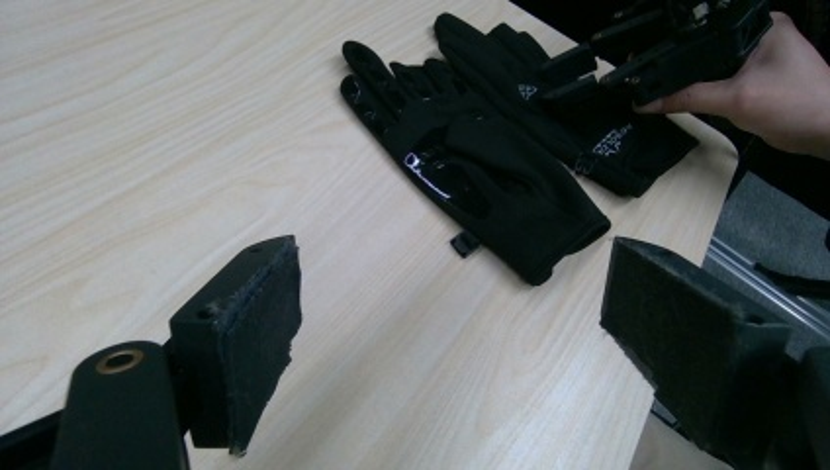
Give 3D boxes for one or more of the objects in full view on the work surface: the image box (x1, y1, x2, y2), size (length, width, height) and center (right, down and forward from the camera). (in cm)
- black glove: [341, 41, 611, 286], [20.8, 8.5, 2.3], [2.9, -6.2, 28.4] cm

